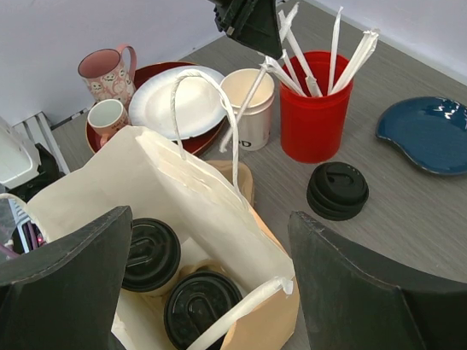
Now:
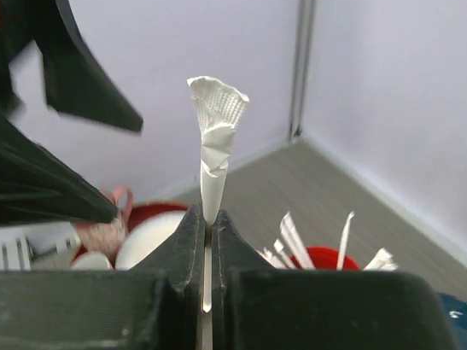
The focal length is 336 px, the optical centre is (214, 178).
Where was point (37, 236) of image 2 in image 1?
[53, 110]
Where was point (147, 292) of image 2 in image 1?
on the gripper
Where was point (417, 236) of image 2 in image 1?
[408, 63]
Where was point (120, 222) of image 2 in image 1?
[127, 77]
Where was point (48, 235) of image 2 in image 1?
[63, 109]
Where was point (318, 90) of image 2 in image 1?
out of view
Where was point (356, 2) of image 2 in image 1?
out of view
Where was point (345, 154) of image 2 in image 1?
[339, 3]
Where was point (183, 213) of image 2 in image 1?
[184, 66]
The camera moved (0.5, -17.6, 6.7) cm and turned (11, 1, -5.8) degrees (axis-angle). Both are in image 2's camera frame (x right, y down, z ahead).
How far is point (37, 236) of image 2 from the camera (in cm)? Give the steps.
Same point in image 1: (53, 110)
Lens distortion: small
With the camera's turn undone = (53, 110) rotated by (-11, -1, 5.8) degrees = (54, 159)
Parallax in y = 159 - 236 = -77 px
Pixels from centre = 159 - 178 = -19 px
Depth = (focal length × move down - pixels from centre × move ahead) / parallax = (336 × (-17.6) - (-19) × 6.7) / (-77) = (-5913.6 - (-127.3)) / (-77) = -5786.3 / (-77) = 75.1 cm
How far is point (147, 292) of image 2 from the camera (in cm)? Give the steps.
Same point in image 1: it moves with the camera, so can't triangulate
Depth ≈ 3.5 cm
